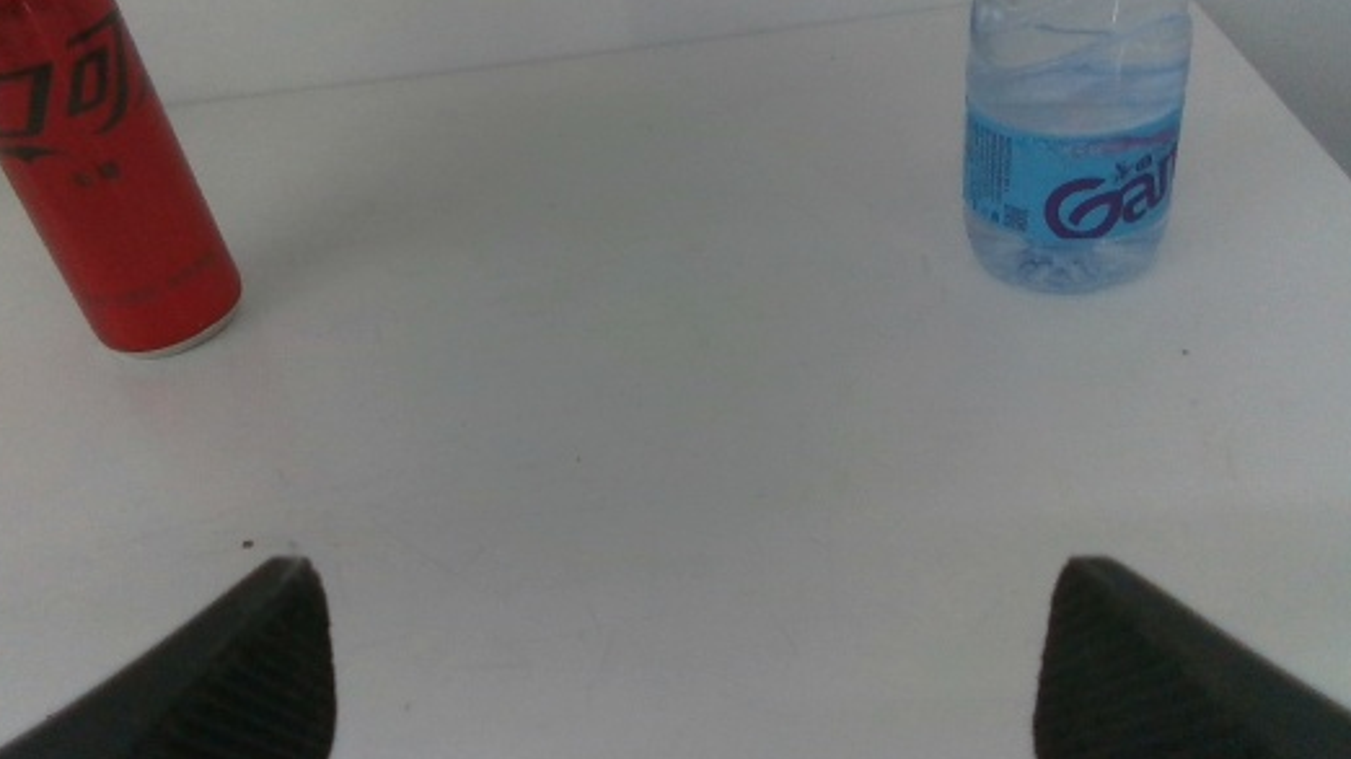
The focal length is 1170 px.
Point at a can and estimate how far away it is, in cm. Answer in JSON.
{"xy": [76, 141], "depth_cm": 38.3}
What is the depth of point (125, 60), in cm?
38.7
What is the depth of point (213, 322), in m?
0.44
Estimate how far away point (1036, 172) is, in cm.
36.0
